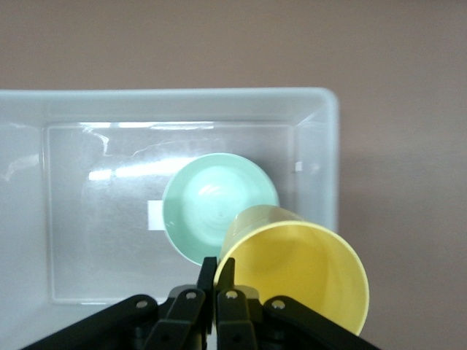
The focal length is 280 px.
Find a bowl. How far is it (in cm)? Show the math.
Location: (211, 204)
Endpoints: (169, 239), (255, 164)
Size in pixels = √((255 - 169)² + (239 - 164)²) = 114 px
Actual size ≈ 12.8 cm
Distance = focal length × actual size / size in pixels = 280 × 12.8 / 114 = 31.4 cm
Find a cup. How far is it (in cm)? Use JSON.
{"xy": [299, 270], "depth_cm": 20.0}
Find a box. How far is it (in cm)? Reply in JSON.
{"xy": [321, 102], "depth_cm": 24.4}
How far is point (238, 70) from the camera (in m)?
0.332
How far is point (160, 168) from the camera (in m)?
0.335
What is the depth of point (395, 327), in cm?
34.5
